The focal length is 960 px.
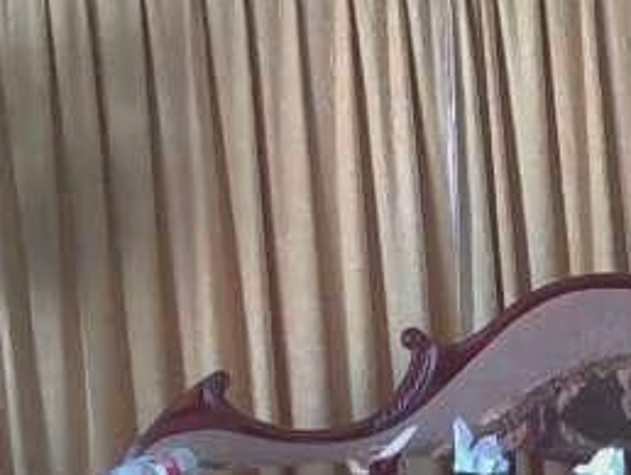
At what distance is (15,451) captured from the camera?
10.993ft

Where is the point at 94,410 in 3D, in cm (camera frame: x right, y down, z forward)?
(-75.5, 59.9, 334.2)

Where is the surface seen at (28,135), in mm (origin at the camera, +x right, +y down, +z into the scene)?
(-960, -332, 3417)

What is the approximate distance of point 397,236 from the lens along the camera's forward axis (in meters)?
3.189

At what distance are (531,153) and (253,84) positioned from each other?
0.957m

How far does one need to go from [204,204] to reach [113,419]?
2.634 ft

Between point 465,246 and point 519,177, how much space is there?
296 millimetres

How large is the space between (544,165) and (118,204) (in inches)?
56.59

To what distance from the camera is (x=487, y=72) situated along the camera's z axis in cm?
321.3

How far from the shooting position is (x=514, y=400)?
236.6 cm

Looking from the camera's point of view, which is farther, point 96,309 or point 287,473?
point 96,309

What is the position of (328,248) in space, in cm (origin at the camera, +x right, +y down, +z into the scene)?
(5.2, 4.2, 326.2)

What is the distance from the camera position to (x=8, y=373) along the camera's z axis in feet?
11.053

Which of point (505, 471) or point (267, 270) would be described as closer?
point (505, 471)

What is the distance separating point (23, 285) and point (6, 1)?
955mm

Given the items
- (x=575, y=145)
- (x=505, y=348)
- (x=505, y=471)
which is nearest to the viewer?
(x=505, y=471)

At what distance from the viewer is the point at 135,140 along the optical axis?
11.040 feet

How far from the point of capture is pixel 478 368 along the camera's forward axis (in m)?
2.597

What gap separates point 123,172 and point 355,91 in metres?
0.830

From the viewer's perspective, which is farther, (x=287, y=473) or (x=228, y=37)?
(x=228, y=37)

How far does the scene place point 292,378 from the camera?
322.5cm

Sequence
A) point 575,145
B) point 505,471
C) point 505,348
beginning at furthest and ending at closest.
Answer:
point 575,145
point 505,348
point 505,471

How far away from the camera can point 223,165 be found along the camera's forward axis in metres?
3.318
